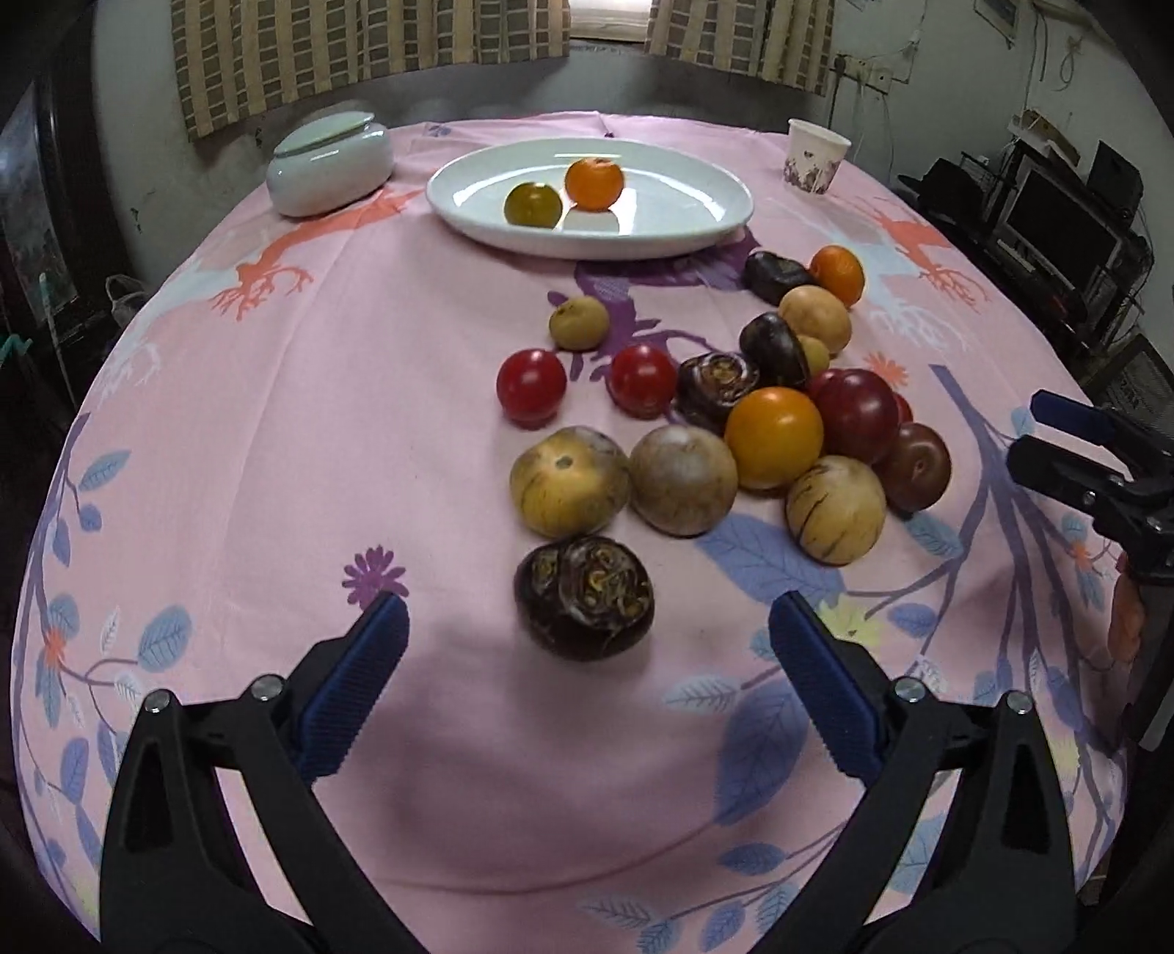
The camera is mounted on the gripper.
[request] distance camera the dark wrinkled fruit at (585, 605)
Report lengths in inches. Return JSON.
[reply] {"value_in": 4.9}
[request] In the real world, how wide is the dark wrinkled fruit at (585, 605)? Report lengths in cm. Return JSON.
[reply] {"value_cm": 4.1}
